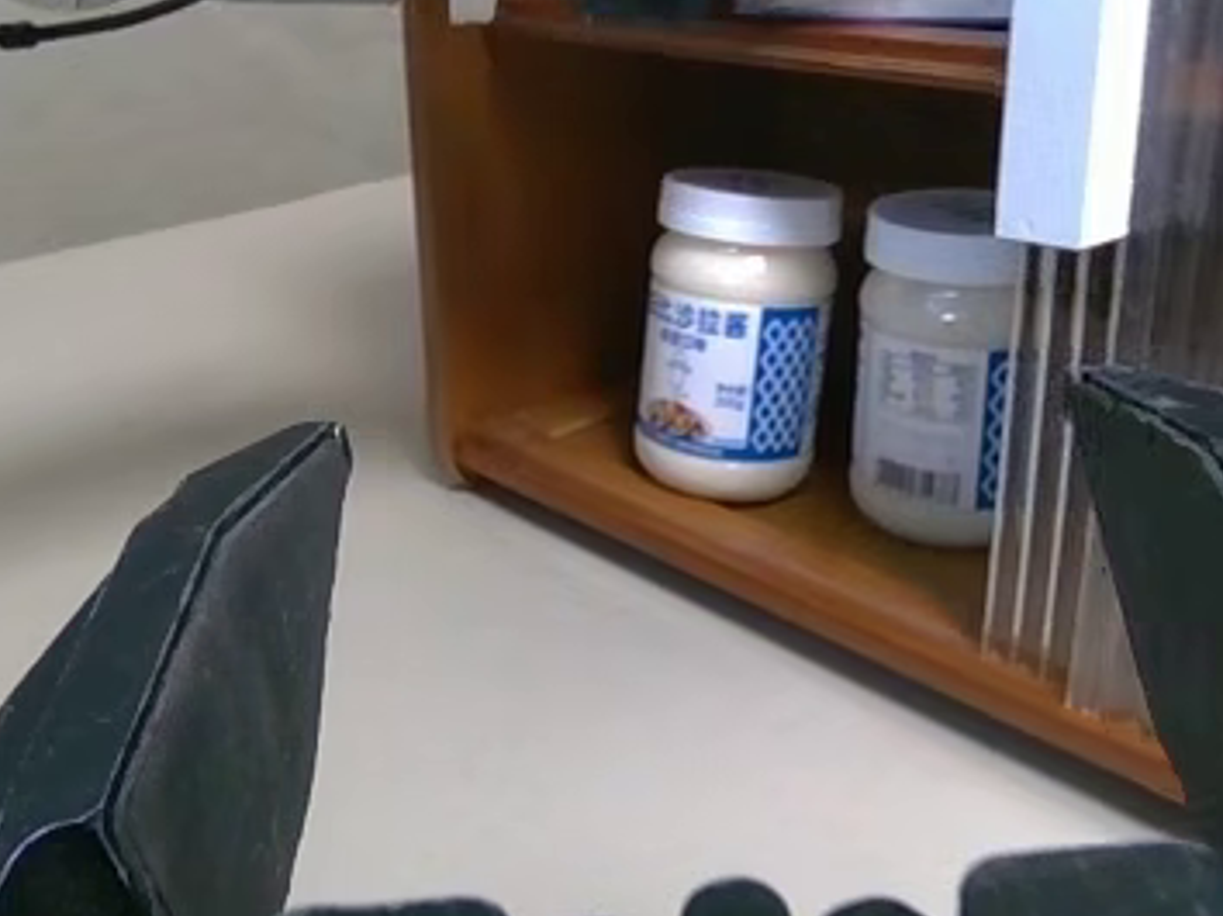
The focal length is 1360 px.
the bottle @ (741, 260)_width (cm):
5.3
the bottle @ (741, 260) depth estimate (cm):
39.0
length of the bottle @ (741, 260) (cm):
9.9
